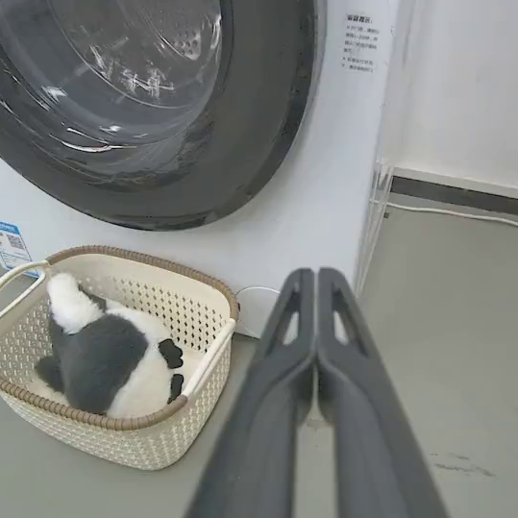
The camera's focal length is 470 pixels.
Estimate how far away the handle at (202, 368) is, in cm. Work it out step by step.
Physical size ≈ 10.1 cm
Edges: (184, 396), (234, 321)
Size in pixels = √((234 − 184)² + (396 − 321)²) = 90 px
Distance = focal length × physical size / size in pixels = 470 × 10.1 / 90 = 52.7 cm
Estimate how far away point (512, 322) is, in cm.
80.5
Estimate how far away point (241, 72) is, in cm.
41.9
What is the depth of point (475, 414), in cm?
66.6
